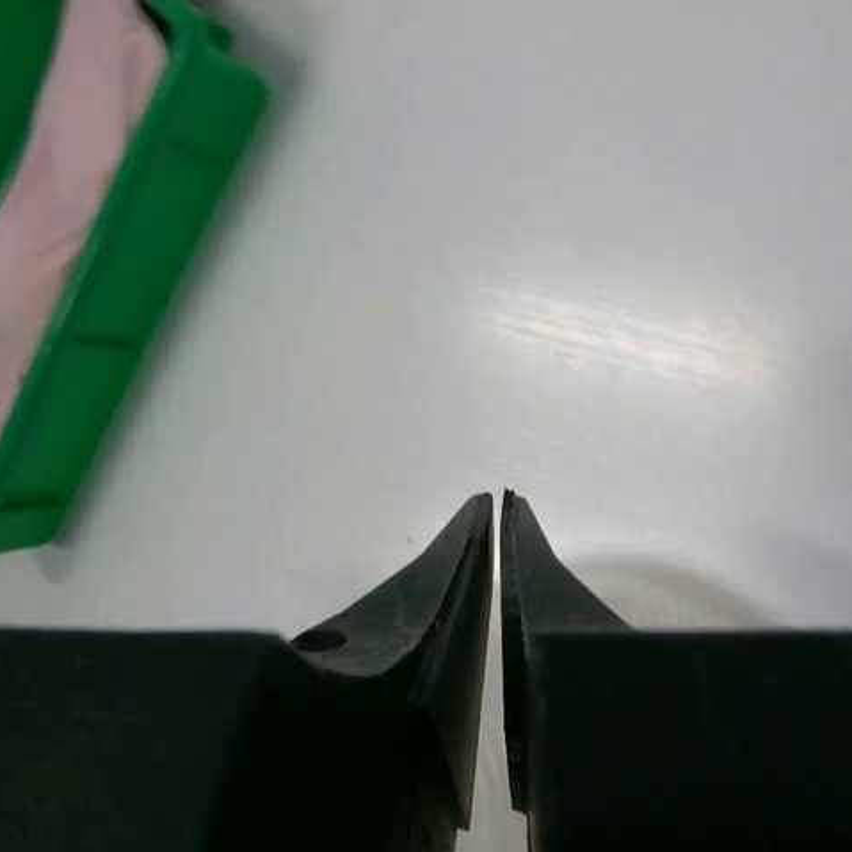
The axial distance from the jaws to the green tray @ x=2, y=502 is 0.14 m.
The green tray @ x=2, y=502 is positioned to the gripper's left.
